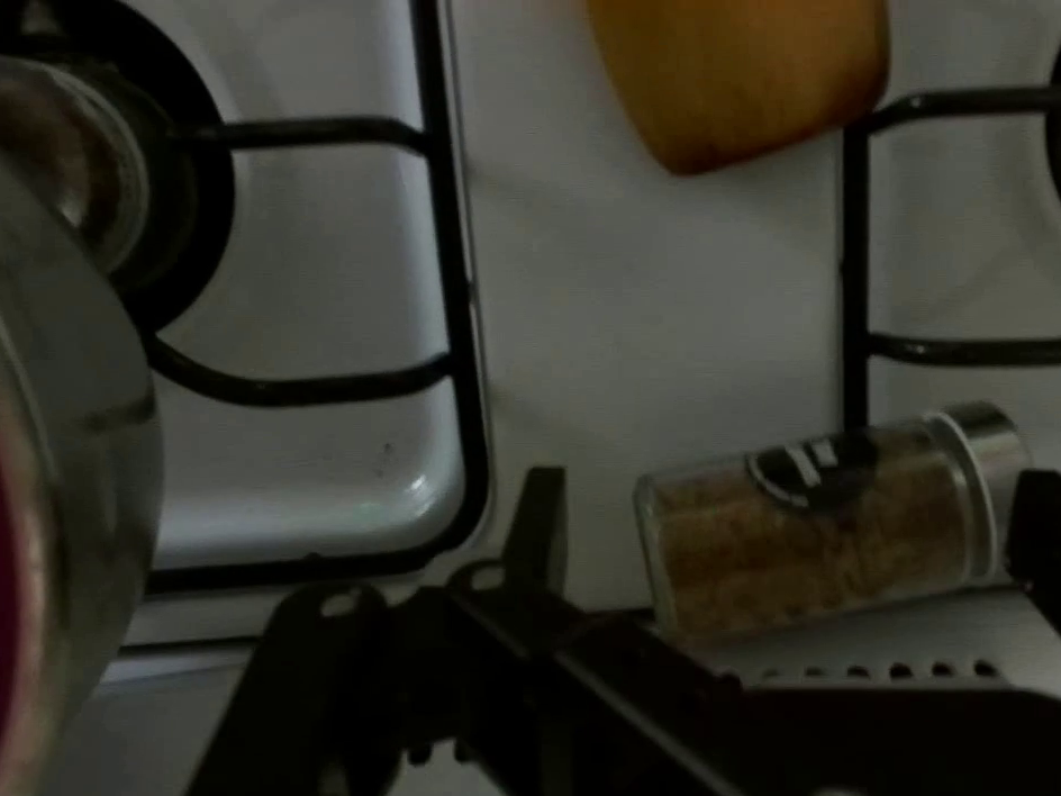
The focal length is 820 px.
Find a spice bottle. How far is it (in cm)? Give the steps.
Position in the image: (809, 530)
Edges: (821, 439), (858, 608)
Size in pixels = sqrt((858 - 821)**2 + (608 - 439)**2) = 173 px
Physical size ~ 3.9 cm
Depth = focal length * physical size / size in pixels = 820 * 3.9 / 173 = 18.5 cm
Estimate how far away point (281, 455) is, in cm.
24.5
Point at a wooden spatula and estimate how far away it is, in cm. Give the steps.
Position in the image: (744, 74)
Edges: (615, 87), (883, 87)
Size in pixels = 883 - 615 = 268 px
Physical size ~ 6.4 cm
Depth = focal length * physical size / size in pixels = 820 * 6.4 / 268 = 19.6 cm
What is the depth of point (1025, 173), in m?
0.237
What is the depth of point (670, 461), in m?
0.229
